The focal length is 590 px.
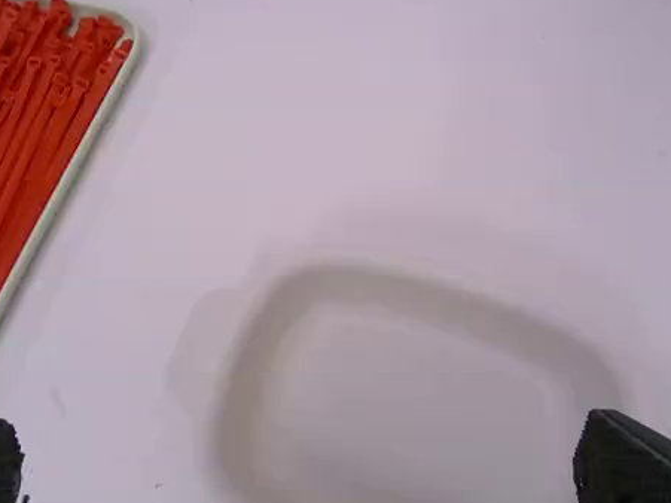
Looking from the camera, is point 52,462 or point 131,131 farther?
point 131,131

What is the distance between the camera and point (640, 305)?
32.4 cm

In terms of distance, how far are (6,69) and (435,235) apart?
0.988 ft

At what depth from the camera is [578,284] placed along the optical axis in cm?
32.9

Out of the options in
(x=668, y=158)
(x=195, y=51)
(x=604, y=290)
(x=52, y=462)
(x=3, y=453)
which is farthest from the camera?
(x=195, y=51)

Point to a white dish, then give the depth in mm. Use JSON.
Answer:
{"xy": [415, 390], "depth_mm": 308}

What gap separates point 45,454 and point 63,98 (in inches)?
8.61

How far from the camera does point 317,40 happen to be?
39.8 cm

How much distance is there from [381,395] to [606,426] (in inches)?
8.77

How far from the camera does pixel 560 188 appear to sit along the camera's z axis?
352mm

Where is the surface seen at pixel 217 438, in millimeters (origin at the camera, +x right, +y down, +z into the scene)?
(-61, 96, 300)

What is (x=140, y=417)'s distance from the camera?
11.98 inches

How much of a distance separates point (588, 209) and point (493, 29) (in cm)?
14.3

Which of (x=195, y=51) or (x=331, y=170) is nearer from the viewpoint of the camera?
(x=331, y=170)

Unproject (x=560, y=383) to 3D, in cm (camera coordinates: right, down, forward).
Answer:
(11.5, 6.7, 30.9)

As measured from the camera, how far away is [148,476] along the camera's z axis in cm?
29.3

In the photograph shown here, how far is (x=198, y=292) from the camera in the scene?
0.330m

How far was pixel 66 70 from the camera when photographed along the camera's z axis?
1.241 ft
